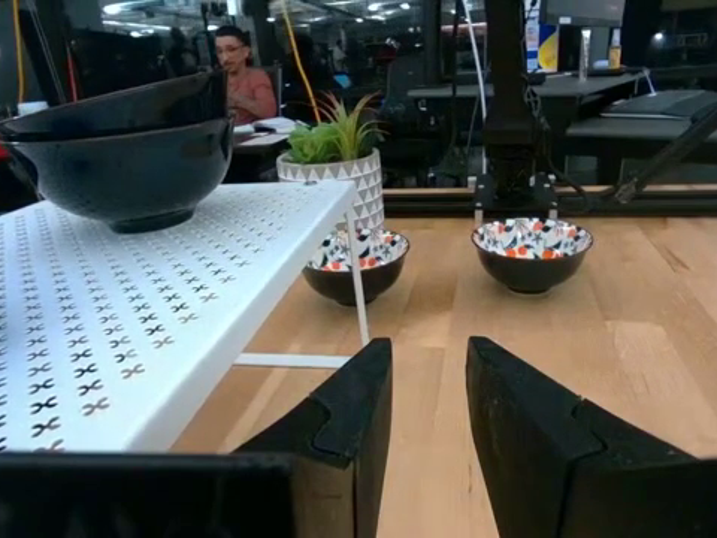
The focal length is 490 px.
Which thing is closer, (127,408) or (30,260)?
(127,408)

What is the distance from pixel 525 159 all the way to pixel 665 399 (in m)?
0.41

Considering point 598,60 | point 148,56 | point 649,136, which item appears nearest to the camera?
point 649,136

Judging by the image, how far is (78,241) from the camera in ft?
0.88

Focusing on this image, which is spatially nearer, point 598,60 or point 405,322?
point 405,322

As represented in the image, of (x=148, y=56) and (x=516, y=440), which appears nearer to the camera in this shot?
(x=516, y=440)

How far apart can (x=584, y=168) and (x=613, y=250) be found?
514 mm

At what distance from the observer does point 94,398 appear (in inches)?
5.37

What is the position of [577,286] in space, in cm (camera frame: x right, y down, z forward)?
(22.8, 1.8, 49.0)

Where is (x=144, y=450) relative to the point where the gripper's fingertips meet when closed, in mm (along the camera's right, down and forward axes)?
(-70, 25, 14)

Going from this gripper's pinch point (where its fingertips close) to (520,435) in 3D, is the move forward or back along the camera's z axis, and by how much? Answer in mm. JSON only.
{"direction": "back", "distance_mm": 37}

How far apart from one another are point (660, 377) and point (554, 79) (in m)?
1.02

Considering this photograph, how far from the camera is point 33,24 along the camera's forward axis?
118.13 inches

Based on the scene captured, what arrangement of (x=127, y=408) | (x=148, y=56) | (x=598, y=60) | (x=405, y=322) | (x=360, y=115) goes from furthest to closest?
(x=148, y=56) > (x=598, y=60) > (x=360, y=115) > (x=405, y=322) > (x=127, y=408)

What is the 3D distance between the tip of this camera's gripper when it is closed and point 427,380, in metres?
0.28

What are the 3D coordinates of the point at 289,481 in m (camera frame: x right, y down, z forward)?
(-0.005, 0.015, 0.035)

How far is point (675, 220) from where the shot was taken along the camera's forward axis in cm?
64.1

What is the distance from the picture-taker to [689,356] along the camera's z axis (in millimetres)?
365

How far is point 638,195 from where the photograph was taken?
2.310 feet

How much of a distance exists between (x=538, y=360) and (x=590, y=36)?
3.756 feet

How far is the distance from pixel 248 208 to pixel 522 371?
251 mm

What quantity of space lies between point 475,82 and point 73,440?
4.168 ft

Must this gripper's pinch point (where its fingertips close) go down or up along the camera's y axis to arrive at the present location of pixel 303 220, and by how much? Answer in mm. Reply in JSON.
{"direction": "up", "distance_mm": 47}

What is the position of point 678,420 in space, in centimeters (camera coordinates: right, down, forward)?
(21.3, 10.1, 30.6)

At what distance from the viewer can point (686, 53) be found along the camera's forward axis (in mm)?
2571

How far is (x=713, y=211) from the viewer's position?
0.65 m

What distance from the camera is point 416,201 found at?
2.560 ft
